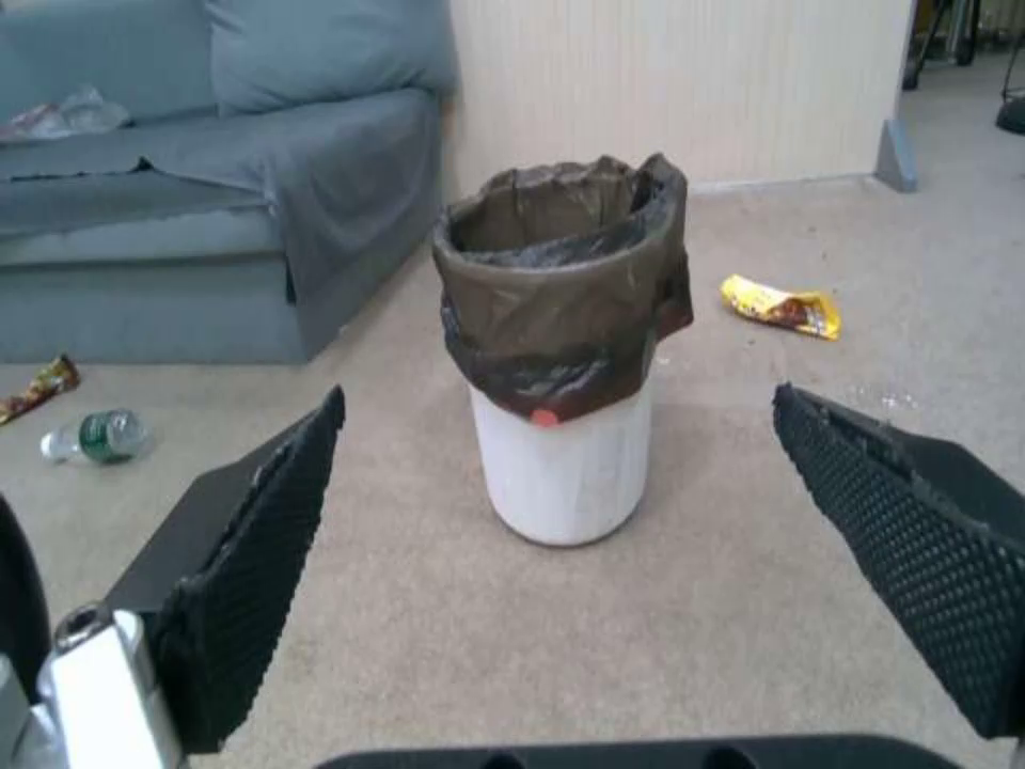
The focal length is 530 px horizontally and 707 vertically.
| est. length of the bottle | 7.1 in. |
